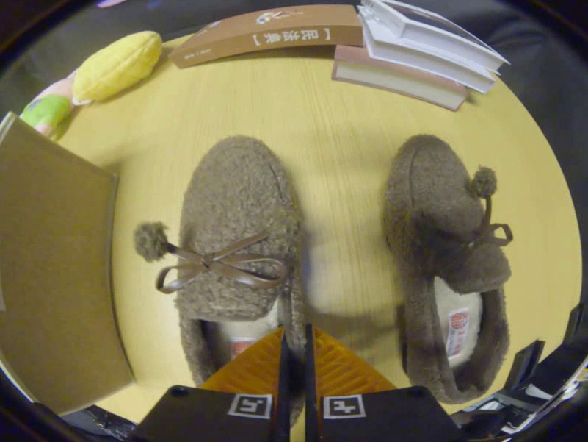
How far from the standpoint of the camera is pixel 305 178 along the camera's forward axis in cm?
20.6

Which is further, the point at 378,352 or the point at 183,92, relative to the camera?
the point at 183,92

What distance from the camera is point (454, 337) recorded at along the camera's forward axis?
0.129 metres

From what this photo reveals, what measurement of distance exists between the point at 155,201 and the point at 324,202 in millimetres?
158

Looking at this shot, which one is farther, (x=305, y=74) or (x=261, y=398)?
(x=305, y=74)

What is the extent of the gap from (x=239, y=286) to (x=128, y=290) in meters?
0.151

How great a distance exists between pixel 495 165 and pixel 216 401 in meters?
0.347

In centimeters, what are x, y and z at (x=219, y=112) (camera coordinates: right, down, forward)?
(-8.2, -13.6, 23.1)

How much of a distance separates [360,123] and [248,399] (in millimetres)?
261

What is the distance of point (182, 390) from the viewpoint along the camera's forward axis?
0.058 metres

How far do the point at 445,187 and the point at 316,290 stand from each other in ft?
0.421

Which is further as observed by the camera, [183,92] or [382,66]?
[183,92]

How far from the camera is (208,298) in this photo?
4.50 inches

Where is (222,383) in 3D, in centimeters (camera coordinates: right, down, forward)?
(-3.0, 7.3, 7.2)

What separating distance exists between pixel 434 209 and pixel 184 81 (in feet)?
1.127

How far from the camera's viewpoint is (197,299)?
0.116 metres

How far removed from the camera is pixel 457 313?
132mm

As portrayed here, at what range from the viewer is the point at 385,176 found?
0.206m

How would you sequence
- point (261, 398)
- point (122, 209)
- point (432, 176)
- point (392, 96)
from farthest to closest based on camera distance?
point (392, 96), point (122, 209), point (432, 176), point (261, 398)

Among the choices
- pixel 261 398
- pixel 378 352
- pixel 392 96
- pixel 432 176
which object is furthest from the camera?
pixel 392 96

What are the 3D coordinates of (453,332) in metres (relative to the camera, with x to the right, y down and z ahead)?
(0.117, 0.092, 0.130)

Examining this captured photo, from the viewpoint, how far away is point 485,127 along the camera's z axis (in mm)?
228

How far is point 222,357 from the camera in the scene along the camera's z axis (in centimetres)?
13.4
